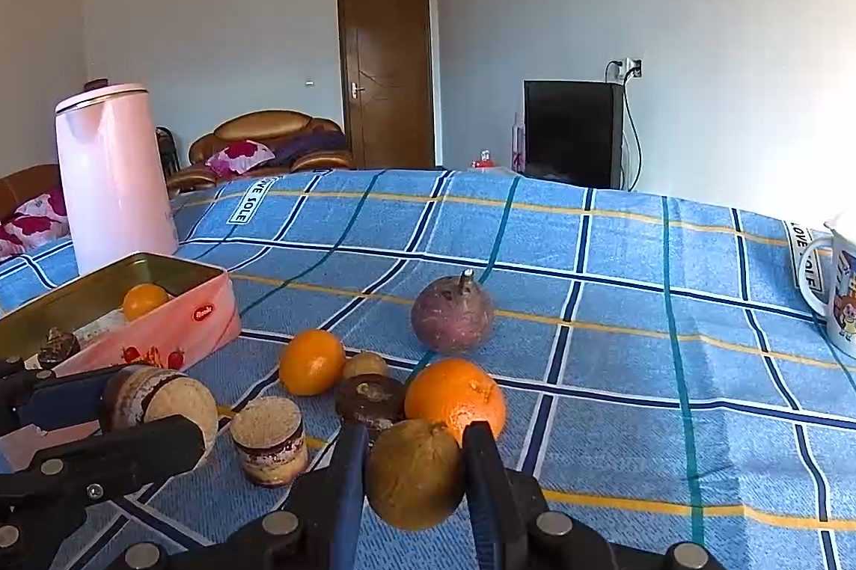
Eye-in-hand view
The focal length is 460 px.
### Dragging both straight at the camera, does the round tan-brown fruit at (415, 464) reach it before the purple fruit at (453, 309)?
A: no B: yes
B

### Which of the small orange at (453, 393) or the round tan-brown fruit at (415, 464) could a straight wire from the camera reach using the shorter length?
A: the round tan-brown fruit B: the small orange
A

